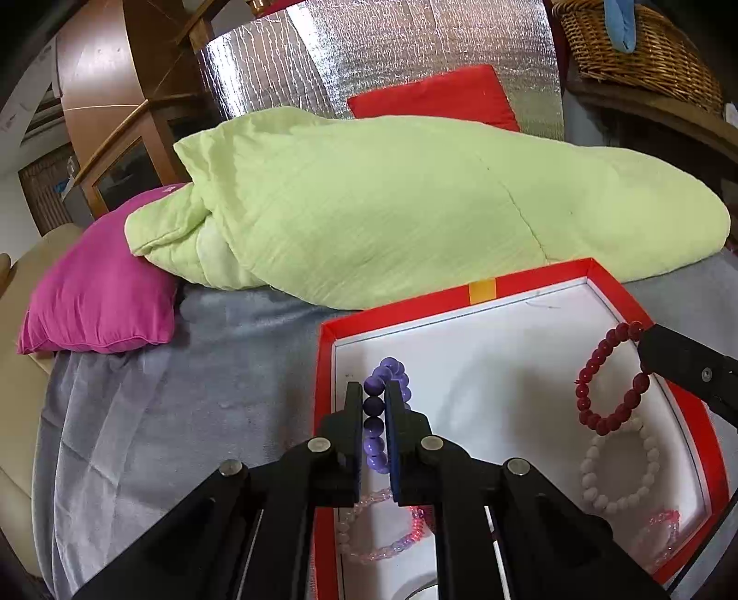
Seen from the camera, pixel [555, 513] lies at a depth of 2 in.
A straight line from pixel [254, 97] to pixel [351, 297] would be 29 in long.
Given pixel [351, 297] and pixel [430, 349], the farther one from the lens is pixel [351, 297].
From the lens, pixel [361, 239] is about 9 in away.
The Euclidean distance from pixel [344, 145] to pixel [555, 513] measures 11 in.
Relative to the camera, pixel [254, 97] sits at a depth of 23 in.
